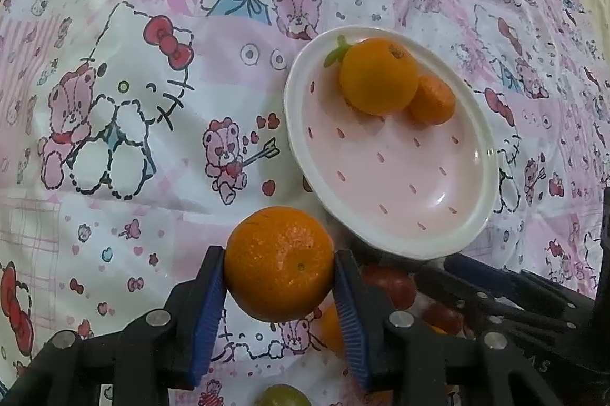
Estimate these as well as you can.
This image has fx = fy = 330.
Find the distance between the mandarin and the camera. Use cm.
=> roughly 10.3 centimeters
Please estimate how far the mandarin at (279,263) lies from the plate at (478,174). Use cm.
=> roughly 22.5 centimeters
How wide is the mandarin where the fingers would close on it? Use cm.
=> roughly 3.8 centimeters
